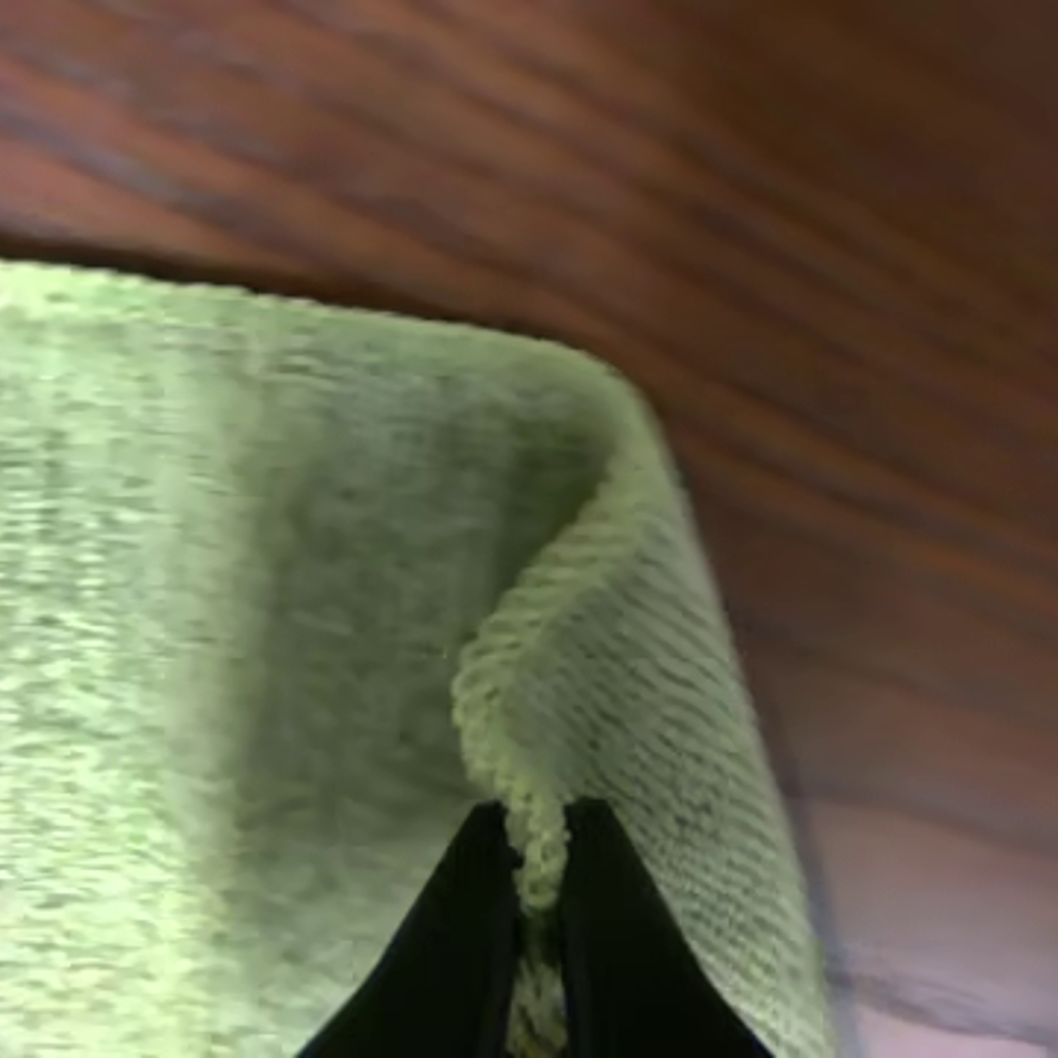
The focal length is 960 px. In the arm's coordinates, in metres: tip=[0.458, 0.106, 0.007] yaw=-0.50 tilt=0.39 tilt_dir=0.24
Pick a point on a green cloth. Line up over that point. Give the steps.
Green cloth: at (133, 577)
Going straight down, the gripper lands at: (491, 805)
Error right in the image ≈ -0.036 m
Error up in the image ≈ 0.029 m
Image right, in the arm's axes = (cos(yaw), sin(yaw)) = (cos(-0.50), sin(-0.50)) = (0.878, -0.479)
Image up, in the arm's axes = (-sin(yaw), cos(yaw)) = (0.479, 0.878)
Move = error right × image right + error up × image up = -0.036 × (0.878, -0.479) + 0.029 × (0.479, 0.878) = (-0.018, 0.043) m
Target = tip + move = (0.458, 0.106) + (-0.018, 0.043) = (0.440, 0.149) m
Length of the move = √((-0.018)² + 0.043²) = 0.047 m
Lined up before moving (within 0.02 m)? 0.047 ≥ 0.02, so no
